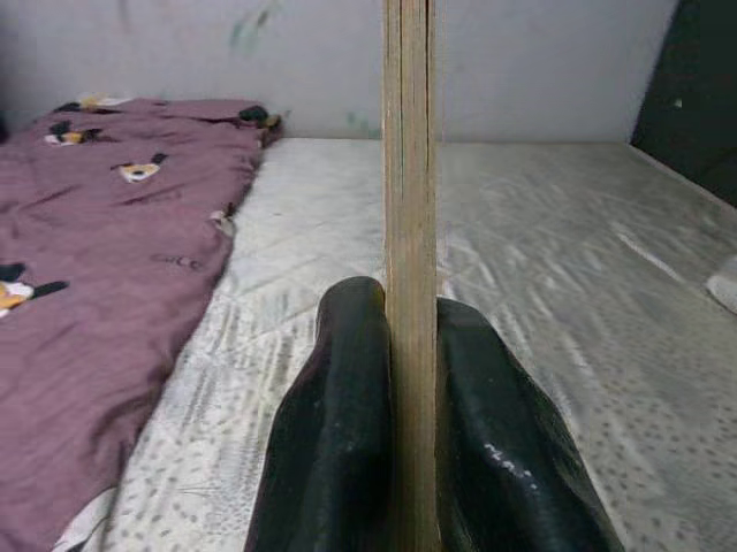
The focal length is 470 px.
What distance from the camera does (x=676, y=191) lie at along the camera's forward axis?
109.7cm

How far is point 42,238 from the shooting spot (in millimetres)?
782

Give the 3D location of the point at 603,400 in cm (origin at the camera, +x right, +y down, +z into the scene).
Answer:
(27.6, 14.8, 55.4)

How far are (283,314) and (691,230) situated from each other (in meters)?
0.827

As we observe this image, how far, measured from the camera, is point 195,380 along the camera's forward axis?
558 millimetres

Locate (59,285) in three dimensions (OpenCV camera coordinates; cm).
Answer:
(-44.6, 1.4, 67.2)

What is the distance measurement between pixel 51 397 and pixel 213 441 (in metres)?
0.181

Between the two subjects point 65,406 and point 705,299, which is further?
point 705,299

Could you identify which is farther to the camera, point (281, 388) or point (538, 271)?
point (538, 271)

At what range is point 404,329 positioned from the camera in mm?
79

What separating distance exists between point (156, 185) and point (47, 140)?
15.66 inches

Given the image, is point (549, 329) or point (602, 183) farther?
point (602, 183)

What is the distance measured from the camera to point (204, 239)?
78.1 cm

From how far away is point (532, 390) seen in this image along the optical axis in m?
0.068

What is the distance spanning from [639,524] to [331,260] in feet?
1.773

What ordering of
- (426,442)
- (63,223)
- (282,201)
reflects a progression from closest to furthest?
1. (426,442)
2. (63,223)
3. (282,201)

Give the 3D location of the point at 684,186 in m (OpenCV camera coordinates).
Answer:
(0.756, -0.216, 1.126)

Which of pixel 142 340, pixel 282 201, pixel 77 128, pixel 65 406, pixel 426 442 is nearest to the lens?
pixel 426 442

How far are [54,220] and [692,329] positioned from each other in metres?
1.054

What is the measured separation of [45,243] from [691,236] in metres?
1.173

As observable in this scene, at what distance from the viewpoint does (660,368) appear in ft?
1.983

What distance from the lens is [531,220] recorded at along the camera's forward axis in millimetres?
944

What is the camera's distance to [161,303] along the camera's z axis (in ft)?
2.096
